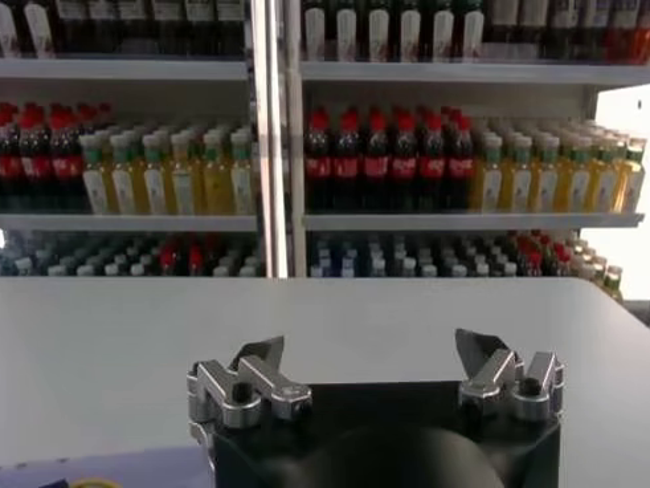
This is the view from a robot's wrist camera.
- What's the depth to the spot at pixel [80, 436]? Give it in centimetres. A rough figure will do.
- About 34 centimetres.
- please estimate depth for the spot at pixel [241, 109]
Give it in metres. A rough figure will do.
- The camera is 1.38 metres from the spot at pixel [241, 109].
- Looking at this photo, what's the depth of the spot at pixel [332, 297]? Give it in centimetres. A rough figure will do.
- The depth is 53 centimetres.
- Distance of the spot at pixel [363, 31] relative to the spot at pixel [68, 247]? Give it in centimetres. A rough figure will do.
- ~102 centimetres
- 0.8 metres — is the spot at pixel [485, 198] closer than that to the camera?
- no
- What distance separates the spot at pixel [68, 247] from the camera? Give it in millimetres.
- The spot at pixel [68, 247] sits about 1329 millimetres away.
